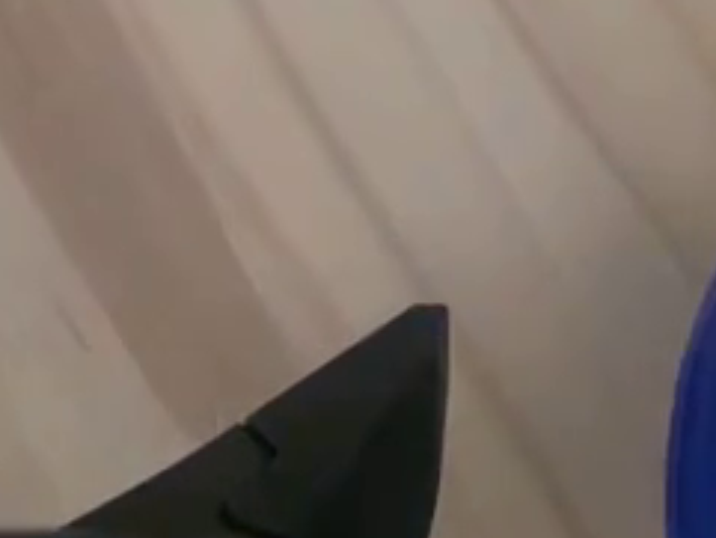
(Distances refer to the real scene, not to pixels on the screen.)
- point-to-point distance the spot at x=562, y=325–the spot at x=16, y=218: 0.098m.
- the spot at x=93, y=429 range from camera: 0.179m.
- the spot at x=708, y=99 depth (from camera): 0.156m.
- the spot at x=108, y=117 camera depth: 0.180m.
- the spot at x=562, y=325 depth: 0.161m.
- the spot at x=93, y=429 to the spot at x=708, y=99 straight line: 0.120m.
- distance from camera to the spot at x=506, y=206: 0.164m.
